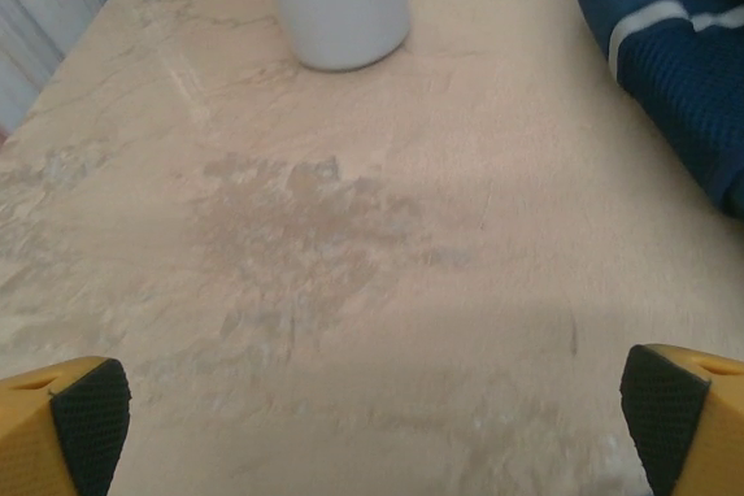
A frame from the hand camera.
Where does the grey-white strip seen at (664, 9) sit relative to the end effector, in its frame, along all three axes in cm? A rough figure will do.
11 cm to the right, then 5 cm up, then 15 cm forward.
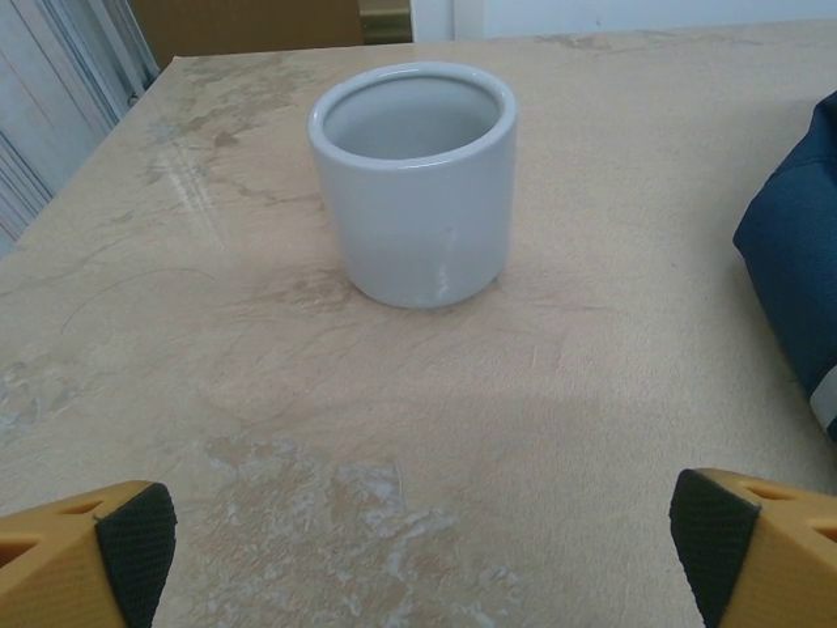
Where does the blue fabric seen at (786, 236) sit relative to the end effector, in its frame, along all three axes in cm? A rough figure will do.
12 cm to the right, then 2 cm up, then 10 cm forward.
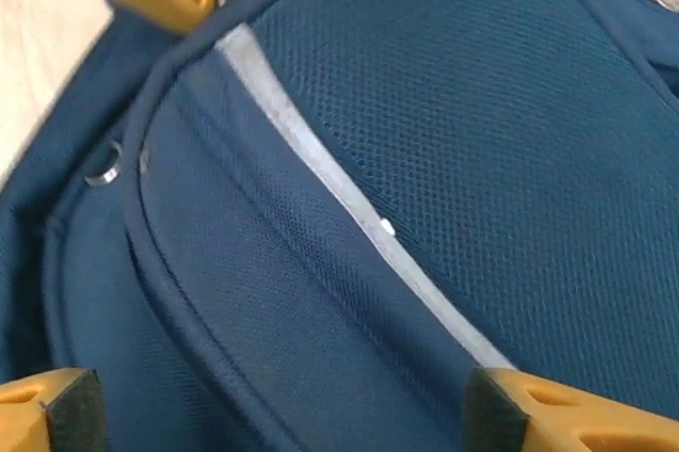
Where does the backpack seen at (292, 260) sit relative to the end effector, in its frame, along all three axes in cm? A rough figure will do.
0 cm to the right, then 0 cm up, then 4 cm forward.
